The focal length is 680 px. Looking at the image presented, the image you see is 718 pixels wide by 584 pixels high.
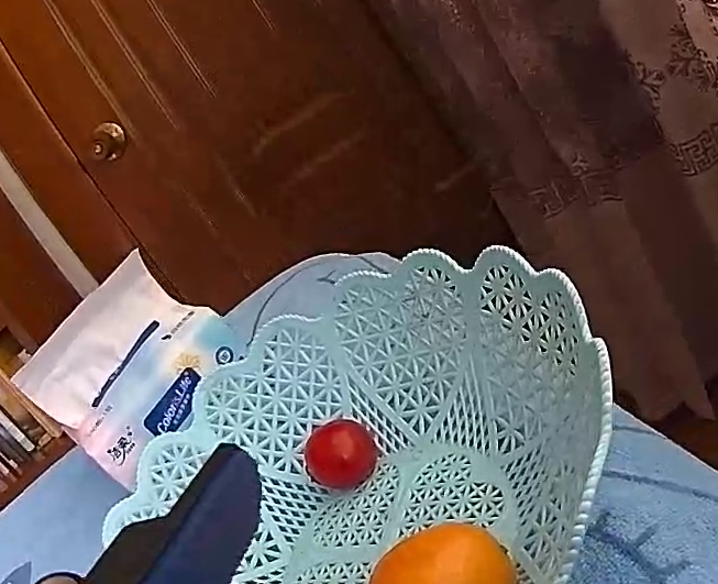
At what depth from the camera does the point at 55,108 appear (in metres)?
1.18

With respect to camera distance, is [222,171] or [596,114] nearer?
[596,114]

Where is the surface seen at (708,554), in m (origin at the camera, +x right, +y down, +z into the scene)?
(0.093, 0.075, 0.159)

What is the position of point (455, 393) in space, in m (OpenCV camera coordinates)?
(0.038, 0.041, 0.267)

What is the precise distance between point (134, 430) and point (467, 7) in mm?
639

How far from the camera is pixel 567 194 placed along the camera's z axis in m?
0.88

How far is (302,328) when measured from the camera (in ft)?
1.01

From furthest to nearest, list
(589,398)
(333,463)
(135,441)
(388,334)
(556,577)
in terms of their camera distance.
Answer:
(135,441) → (388,334) → (333,463) → (589,398) → (556,577)

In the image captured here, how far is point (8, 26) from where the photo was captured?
111.2 cm

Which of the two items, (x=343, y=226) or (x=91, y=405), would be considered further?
(x=343, y=226)

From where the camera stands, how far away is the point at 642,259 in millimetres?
861

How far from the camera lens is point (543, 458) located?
0.21m

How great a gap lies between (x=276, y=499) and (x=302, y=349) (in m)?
0.07

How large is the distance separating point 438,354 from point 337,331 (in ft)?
0.17

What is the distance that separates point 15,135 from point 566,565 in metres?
1.33

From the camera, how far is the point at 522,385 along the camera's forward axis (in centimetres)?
23.5

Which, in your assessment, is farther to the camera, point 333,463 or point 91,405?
point 91,405

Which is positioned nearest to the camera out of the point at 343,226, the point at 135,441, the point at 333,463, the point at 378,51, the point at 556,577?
the point at 556,577

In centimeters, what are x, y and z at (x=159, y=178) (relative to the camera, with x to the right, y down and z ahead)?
(-38.7, -21.0, 125.1)

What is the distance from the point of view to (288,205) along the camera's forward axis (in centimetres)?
128.1

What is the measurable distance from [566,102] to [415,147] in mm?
491

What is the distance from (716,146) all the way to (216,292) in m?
0.96

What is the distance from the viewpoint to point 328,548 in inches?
10.07
